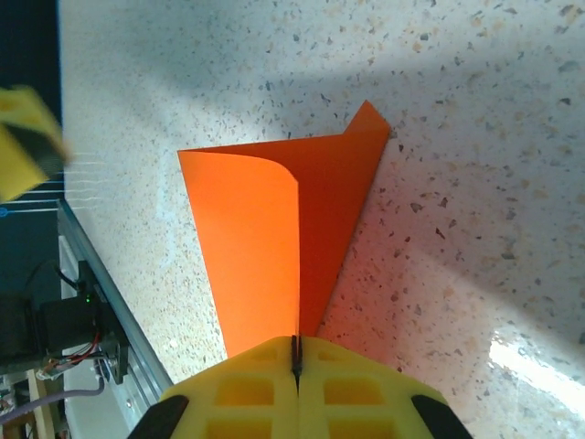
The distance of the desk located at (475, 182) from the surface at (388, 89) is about 4.5cm.
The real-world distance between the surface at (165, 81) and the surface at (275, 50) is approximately 13.0cm.
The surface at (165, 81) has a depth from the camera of 26.3cm.
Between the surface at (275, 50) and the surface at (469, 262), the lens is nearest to the surface at (469, 262).
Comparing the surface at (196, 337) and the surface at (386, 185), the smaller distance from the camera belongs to the surface at (386, 185).
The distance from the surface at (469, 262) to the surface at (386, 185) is 3.9cm.
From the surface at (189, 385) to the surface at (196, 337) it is 21.4cm.
